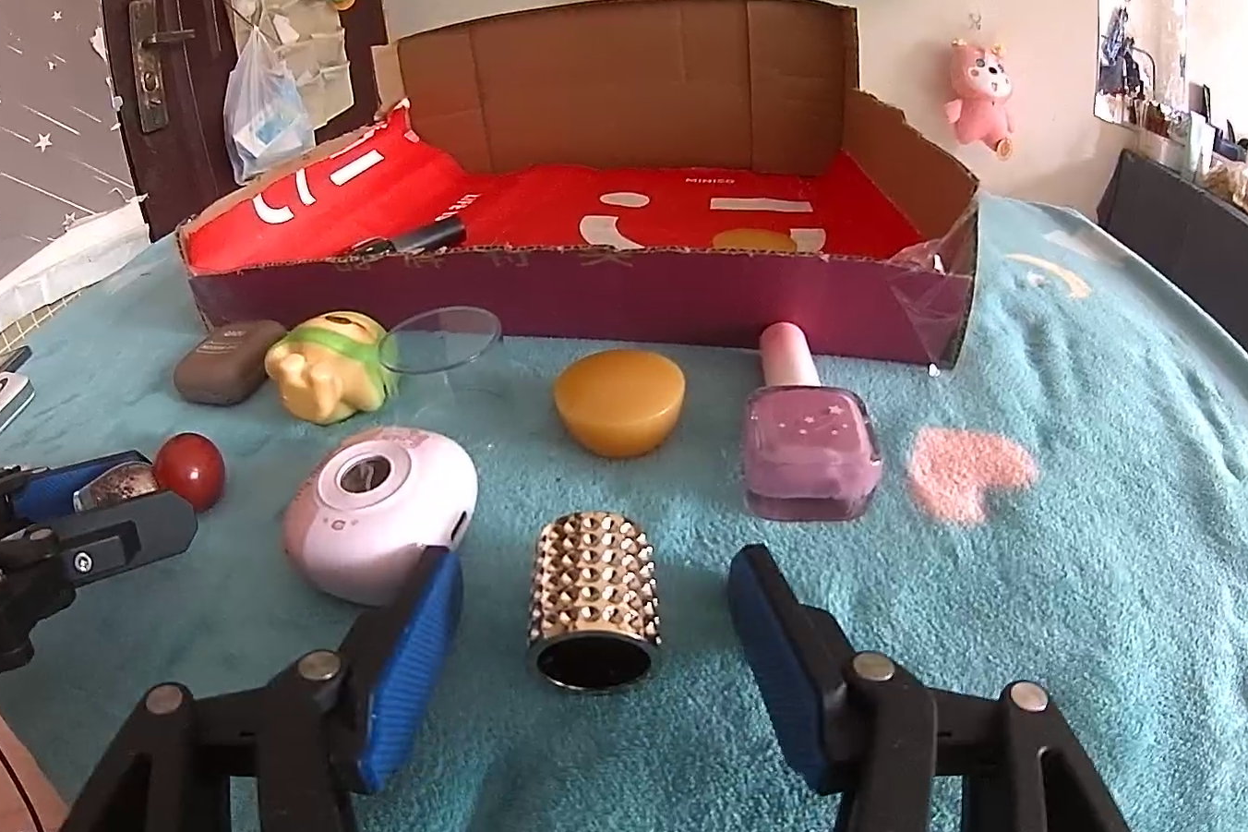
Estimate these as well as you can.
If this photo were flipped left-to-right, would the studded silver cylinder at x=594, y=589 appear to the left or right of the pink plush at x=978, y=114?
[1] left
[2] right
2
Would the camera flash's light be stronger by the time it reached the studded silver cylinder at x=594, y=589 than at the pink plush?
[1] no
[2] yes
2
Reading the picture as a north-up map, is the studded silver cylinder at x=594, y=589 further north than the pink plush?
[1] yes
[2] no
2
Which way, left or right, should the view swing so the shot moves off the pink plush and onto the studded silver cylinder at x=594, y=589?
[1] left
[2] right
1
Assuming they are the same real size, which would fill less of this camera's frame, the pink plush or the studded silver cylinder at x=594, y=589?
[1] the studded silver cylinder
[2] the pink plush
2
